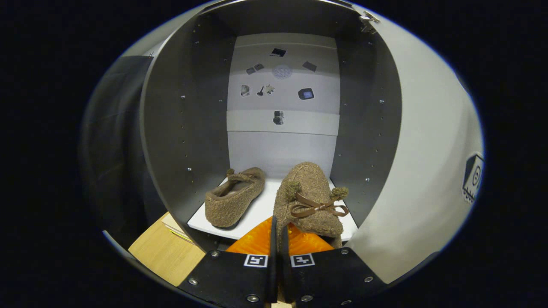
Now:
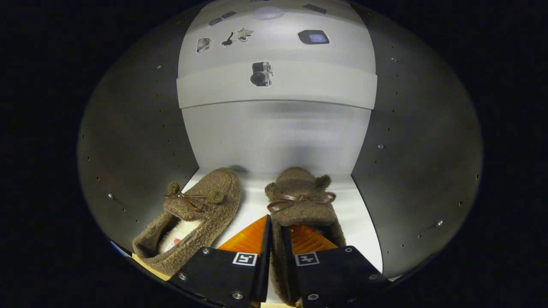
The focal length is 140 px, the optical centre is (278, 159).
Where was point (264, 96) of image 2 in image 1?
[279, 130]
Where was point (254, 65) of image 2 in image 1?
[275, 112]
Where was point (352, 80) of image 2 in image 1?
[325, 120]
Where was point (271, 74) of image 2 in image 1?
[283, 118]
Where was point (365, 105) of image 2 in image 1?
[333, 133]
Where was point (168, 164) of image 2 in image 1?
[218, 162]
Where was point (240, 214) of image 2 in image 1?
[261, 196]
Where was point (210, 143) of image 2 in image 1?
[244, 154]
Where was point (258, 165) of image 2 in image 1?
[272, 169]
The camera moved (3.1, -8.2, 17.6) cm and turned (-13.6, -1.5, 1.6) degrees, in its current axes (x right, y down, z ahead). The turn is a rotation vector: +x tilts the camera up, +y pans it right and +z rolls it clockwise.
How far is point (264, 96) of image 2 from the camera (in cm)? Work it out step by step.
Match in image 1: (279, 130)
Lens distortion: too large to triangulate
Depth by eye ≈ 18.6 cm
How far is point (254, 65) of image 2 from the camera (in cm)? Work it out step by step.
Match in image 1: (275, 112)
Lens distortion: too large to triangulate
Depth by eye ≈ 15.8 cm
